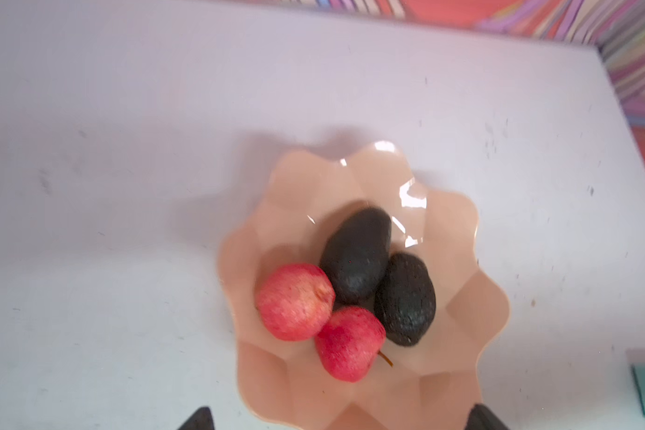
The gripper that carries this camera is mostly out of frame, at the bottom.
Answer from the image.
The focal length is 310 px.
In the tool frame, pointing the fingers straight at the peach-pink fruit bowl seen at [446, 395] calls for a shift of 9.5 cm right and 13.8 cm down.
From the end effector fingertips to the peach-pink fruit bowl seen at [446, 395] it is 20.9 cm.
